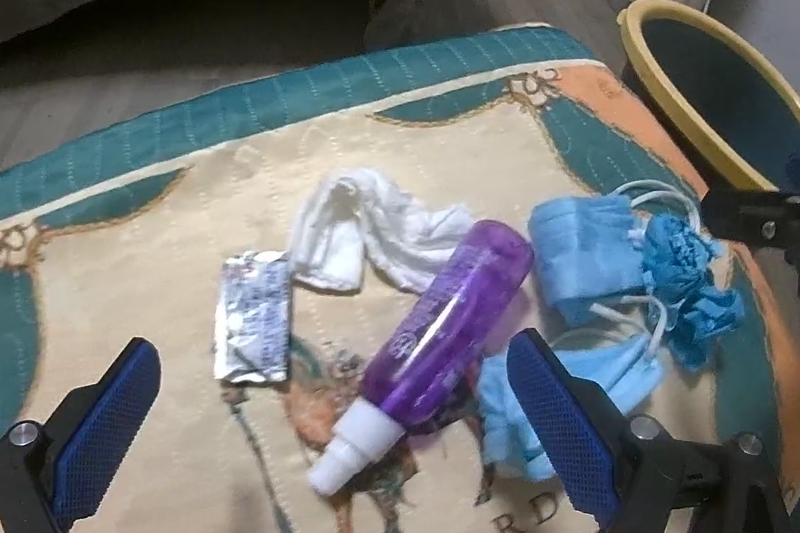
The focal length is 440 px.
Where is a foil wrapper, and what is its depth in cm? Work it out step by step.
Location: (254, 317)
Edges: (251, 385), (253, 251)
Size in pixels = sqrt((253 - 251)^2 + (385 - 251)^2) = 134 px
Physical size: about 5.8 cm
Distance from the camera = focal length * physical size / size in pixels = 440 * 5.8 / 134 = 19.0 cm
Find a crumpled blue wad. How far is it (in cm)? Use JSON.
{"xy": [691, 289], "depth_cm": 14.9}
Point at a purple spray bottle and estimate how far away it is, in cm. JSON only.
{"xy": [428, 338], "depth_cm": 15.1}
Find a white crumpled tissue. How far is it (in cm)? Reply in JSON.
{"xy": [371, 232], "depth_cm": 19.4}
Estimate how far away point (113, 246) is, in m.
0.200
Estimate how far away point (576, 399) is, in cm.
7.5
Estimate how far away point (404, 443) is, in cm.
15.6
